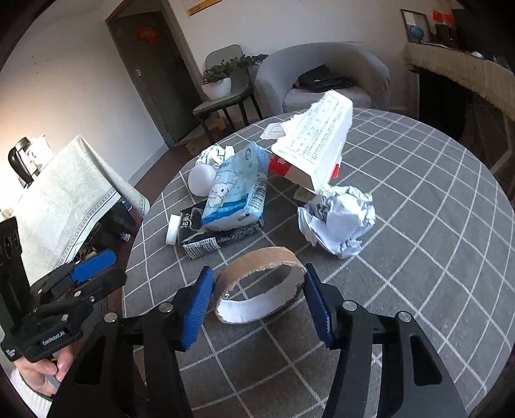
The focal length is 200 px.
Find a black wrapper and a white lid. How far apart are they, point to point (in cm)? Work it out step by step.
Black wrapper: at (209, 238), depth: about 15.9 cm
White lid: at (173, 229), depth: about 17.6 cm
Offset across the image: about 4.1 cm
Depth offset = 17.6 - 15.9 = 1.7 cm
Straight-line distance = sqrt(offset across the image^2 + depth offset^2) = sqrt(4.1^2 + 1.7^2) = 4.4 cm
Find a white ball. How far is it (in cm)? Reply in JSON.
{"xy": [201, 179], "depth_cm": 22.3}
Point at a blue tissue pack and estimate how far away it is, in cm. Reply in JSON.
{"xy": [238, 192], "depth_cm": 15.3}
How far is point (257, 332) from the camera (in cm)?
11.4
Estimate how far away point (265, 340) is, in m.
0.109
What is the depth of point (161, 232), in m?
0.216
